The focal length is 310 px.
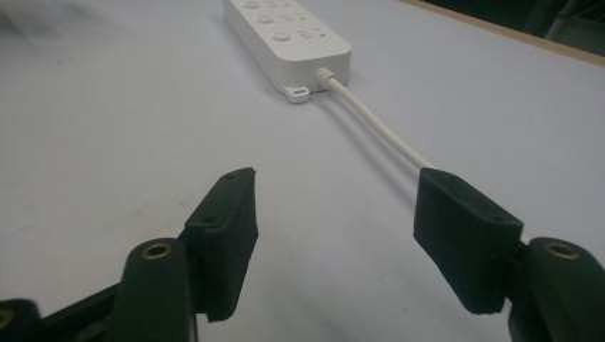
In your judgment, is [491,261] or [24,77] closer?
[491,261]

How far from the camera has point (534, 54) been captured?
1.138 ft

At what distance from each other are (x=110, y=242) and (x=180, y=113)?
113 millimetres

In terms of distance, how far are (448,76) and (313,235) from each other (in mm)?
229

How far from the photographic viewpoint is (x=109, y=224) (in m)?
0.163

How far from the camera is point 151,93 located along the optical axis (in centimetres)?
25.1

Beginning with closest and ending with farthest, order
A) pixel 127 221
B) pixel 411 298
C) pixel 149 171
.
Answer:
pixel 411 298
pixel 127 221
pixel 149 171

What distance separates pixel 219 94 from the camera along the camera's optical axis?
0.835ft

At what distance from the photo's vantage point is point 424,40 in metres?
0.355

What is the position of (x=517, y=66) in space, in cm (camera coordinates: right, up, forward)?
(22.7, 11.1, 32.3)

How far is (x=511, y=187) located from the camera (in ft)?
0.642

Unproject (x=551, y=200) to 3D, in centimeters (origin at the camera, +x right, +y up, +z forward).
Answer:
(15.4, -1.7, 18.9)

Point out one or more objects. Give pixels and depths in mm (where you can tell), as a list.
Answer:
- cable (378, 128)
- strip (286, 32): 273 mm

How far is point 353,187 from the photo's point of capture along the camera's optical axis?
189mm

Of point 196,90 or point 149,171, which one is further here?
point 196,90

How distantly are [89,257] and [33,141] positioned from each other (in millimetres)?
111

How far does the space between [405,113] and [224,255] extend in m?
0.217

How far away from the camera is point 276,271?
0.149m
